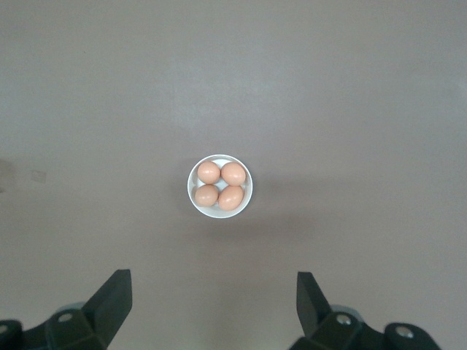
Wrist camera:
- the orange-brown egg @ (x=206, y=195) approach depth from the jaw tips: 0.35 m
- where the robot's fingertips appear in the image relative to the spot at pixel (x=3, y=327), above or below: above
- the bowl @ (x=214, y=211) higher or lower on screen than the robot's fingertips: higher
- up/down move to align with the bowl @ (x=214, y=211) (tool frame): 0.05 m down
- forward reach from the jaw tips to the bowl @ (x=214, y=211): 0.37 m
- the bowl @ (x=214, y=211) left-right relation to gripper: left
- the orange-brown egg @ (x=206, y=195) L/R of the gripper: left
